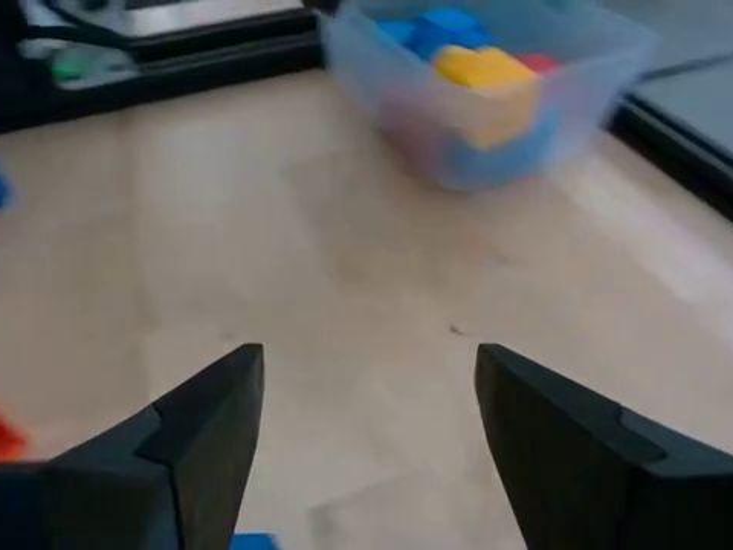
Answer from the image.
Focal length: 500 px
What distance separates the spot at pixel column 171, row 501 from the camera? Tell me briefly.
The camera sees the spot at pixel column 171, row 501 at a depth of 57 mm.

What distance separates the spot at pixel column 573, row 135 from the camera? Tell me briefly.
The camera sees the spot at pixel column 573, row 135 at a depth of 292 mm.

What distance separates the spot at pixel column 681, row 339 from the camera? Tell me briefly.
The camera sees the spot at pixel column 681, row 339 at a depth of 224 mm.

